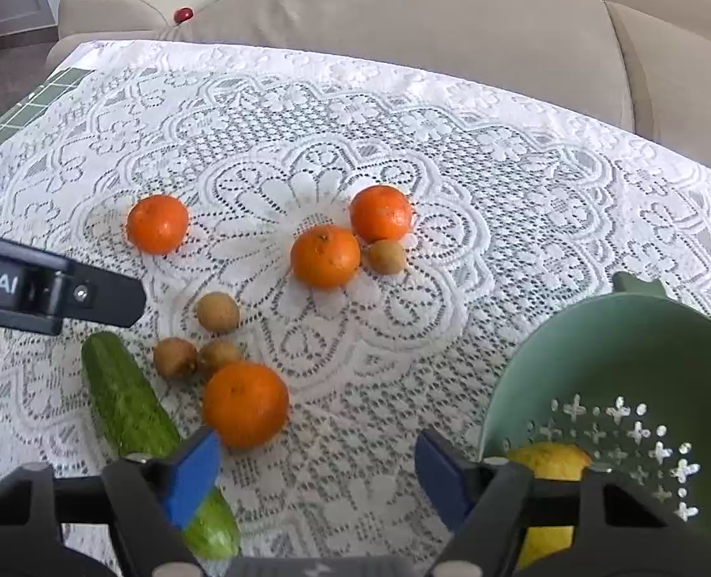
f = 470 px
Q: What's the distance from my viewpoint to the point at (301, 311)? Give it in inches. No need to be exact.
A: 12 inches
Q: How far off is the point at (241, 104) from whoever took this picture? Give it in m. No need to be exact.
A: 0.47 meters
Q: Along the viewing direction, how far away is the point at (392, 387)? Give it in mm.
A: 277 millimeters
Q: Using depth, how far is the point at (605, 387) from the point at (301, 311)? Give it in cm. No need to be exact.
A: 20 centimeters
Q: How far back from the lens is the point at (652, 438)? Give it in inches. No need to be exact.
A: 10 inches
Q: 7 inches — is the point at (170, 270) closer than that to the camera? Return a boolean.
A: false
